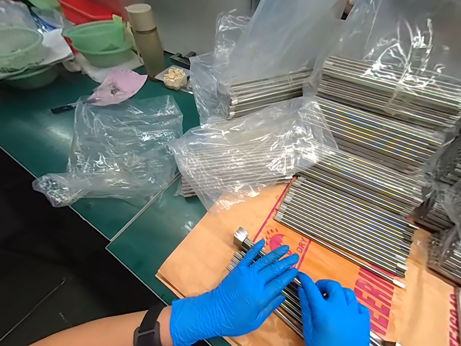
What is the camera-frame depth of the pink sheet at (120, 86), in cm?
63.9
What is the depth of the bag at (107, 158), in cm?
48.9
